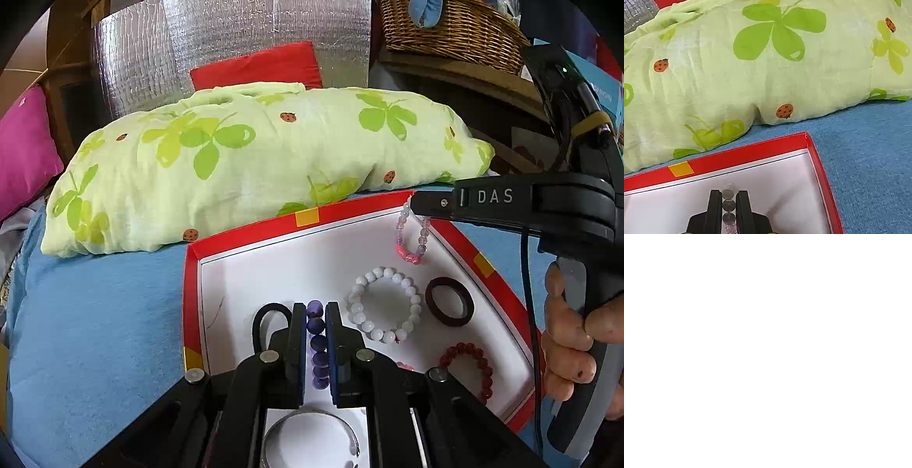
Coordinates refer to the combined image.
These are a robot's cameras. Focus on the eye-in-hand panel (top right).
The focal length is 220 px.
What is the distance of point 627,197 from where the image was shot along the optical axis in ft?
0.73

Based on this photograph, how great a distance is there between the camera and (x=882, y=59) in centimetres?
21.5

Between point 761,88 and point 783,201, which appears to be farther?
point 761,88

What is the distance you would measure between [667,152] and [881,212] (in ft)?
0.81

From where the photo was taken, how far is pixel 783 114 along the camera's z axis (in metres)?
0.23

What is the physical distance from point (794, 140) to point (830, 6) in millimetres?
159

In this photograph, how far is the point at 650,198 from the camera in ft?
0.70

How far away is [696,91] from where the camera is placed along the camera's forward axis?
215 mm

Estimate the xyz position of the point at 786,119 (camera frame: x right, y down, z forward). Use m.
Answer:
(0.020, 0.002, 0.237)

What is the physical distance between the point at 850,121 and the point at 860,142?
0.105ft

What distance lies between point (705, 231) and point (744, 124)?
6.24 inches

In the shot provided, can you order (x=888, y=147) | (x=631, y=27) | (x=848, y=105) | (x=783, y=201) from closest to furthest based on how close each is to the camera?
(x=783, y=201)
(x=888, y=147)
(x=848, y=105)
(x=631, y=27)

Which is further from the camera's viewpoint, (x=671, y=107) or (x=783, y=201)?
(x=671, y=107)

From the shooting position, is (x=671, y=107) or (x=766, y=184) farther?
(x=671, y=107)

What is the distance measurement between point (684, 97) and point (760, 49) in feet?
0.31

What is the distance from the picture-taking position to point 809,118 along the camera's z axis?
0.835ft

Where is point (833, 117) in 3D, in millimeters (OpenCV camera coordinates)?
(78, -1, 251)

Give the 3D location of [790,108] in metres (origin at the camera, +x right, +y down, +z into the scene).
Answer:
(0.023, -0.009, 0.225)

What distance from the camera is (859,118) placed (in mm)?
242

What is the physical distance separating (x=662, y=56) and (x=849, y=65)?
210 millimetres

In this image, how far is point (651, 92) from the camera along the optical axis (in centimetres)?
21.7

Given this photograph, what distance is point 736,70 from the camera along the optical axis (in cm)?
21.0

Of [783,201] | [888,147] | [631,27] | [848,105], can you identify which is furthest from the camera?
[631,27]
